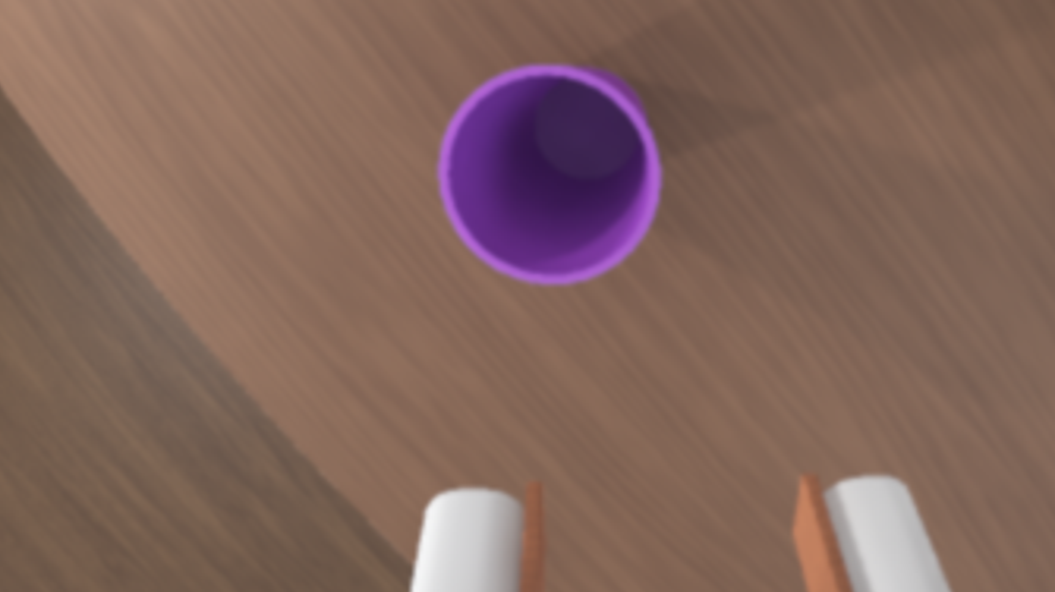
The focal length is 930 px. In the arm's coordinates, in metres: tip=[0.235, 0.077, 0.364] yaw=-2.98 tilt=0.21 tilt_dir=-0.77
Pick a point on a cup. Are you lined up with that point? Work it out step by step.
Cup: pixel (552, 171)
Where the gripper would land: (696, 121)
Error right in the picture ≈ -0.064 m
Error up in the picture ≈ -0.022 m
Picture right, in the arm's axes = (cos(yaw), sin(yaw)) = (cos(-2.98), sin(-2.98)) = (-0.987, -0.161)
Picture up, in the arm's axes = (-sin(yaw), cos(yaw)) = (0.161, -0.987)
Move = error right * picture right + error up * picture up = -0.064 * (-0.987, -0.161) + (-0.022) * (0.161, -0.987) = (0.060, 0.032) m
Target = tip + move = (0.235, 0.077) + (0.060, 0.032) = (0.295, 0.109) m
Distance to move = sqrt(0.060^2 + 0.032^2) = 0.068 m
Lined up (within 0.02 m)? 0.068 >= 0.02, so no
